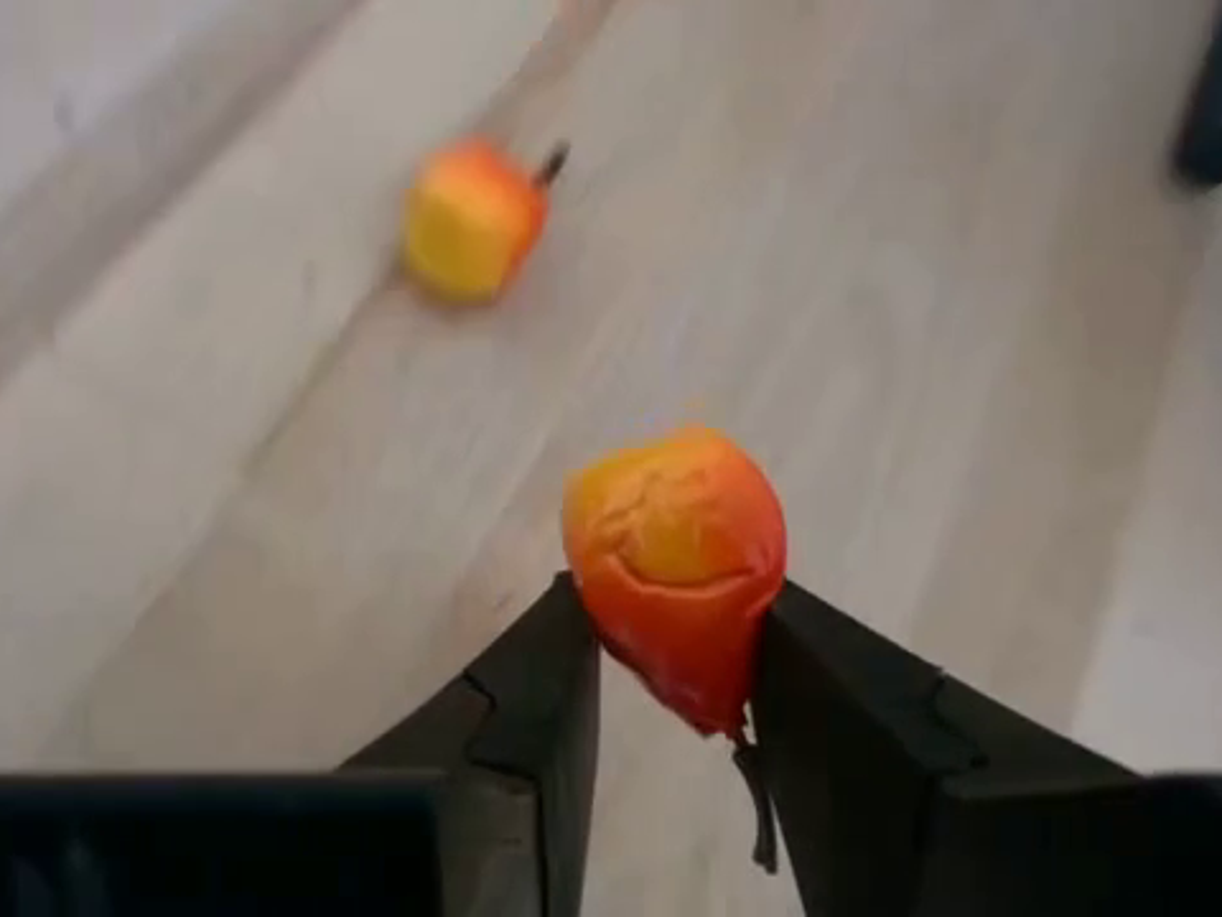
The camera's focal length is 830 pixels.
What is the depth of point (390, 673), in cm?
16.1
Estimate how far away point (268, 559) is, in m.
0.16
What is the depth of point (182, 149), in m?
0.18
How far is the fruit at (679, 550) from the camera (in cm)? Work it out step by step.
True span ≈ 3.6 cm
Opposite edges: (645, 446), (741, 736)
Apparent span = √((741 − 645)² + (736 − 446)²) = 305 px
Distance = focal length × true span / apparent span = 830 × 3.6 / 305 = 9.8 cm
